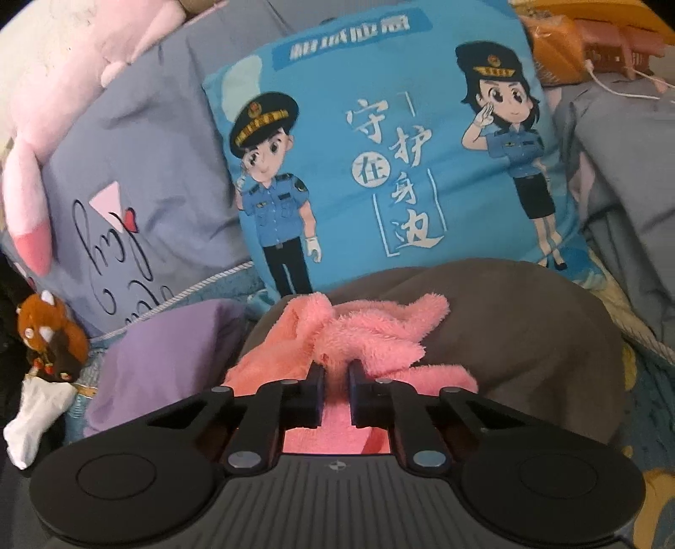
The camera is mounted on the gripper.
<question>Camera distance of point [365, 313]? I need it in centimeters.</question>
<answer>16.3</answer>
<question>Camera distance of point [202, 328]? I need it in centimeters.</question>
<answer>29.5</answer>
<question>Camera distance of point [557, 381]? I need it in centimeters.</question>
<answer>13.5</answer>
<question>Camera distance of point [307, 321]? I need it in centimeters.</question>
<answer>16.2</answer>
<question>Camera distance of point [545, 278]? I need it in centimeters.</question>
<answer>19.2</answer>
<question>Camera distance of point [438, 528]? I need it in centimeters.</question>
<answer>3.8</answer>
